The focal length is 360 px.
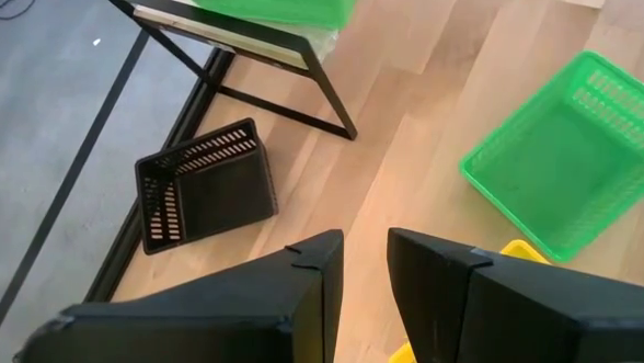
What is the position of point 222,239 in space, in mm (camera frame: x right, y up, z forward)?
(-118, -69, 423)

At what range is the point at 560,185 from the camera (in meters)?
0.345

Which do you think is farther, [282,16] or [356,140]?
[356,140]

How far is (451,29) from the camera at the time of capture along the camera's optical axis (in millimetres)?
406

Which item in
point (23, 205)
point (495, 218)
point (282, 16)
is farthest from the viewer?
point (23, 205)

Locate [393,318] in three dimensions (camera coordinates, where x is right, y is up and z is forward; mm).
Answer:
(73, -139, 356)

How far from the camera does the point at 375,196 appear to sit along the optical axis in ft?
1.273

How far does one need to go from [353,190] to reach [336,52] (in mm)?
175

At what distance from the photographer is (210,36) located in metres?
0.285

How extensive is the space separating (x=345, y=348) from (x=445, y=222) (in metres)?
0.166

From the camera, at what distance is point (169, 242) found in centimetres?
42.0

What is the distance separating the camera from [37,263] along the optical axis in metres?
1.324

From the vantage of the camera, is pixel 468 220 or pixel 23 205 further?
pixel 23 205

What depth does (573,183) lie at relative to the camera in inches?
13.49

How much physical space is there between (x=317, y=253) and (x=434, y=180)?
323mm

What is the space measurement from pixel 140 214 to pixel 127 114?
1149 mm

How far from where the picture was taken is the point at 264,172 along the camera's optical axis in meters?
0.402

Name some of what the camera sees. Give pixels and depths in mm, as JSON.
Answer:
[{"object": "black basket", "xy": [205, 196], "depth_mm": 454}]
